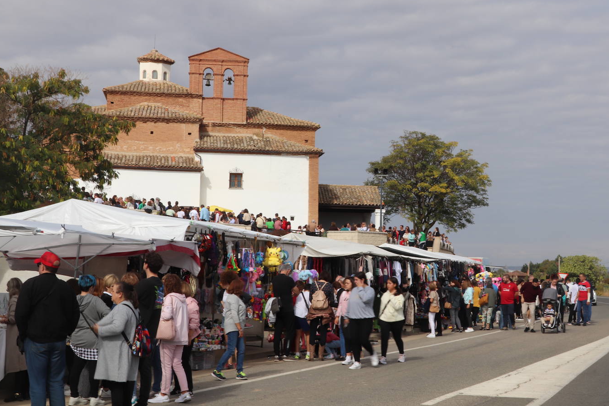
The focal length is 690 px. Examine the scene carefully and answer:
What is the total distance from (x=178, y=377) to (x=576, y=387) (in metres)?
5.94

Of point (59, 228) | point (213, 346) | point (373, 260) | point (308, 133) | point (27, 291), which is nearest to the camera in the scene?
point (27, 291)

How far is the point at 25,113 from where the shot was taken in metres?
26.0

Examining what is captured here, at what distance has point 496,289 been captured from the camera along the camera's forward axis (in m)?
26.7

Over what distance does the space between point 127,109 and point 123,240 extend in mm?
40119

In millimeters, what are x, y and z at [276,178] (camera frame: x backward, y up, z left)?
(-48632, 1708, 1930)

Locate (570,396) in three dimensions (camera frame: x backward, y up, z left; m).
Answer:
(-9.58, -2.68, -3.67)

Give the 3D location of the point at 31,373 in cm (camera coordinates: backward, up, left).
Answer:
(-758, -186, 298)

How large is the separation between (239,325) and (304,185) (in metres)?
37.8

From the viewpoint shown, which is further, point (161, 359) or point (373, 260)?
point (373, 260)

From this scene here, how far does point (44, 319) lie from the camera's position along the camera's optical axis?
7.59 m

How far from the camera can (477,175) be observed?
217 feet

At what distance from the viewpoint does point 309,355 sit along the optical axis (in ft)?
48.7

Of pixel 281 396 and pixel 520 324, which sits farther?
pixel 520 324

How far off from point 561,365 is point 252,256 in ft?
23.0

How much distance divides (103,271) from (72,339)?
440cm

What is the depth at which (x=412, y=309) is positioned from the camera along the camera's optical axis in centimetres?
2074

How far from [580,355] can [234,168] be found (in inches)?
1390

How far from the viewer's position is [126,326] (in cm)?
782

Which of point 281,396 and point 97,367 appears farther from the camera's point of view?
point 281,396

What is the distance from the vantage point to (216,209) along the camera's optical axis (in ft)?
124

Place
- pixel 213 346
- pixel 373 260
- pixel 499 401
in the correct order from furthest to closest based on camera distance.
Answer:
pixel 373 260 > pixel 213 346 > pixel 499 401

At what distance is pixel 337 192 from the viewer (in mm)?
52146
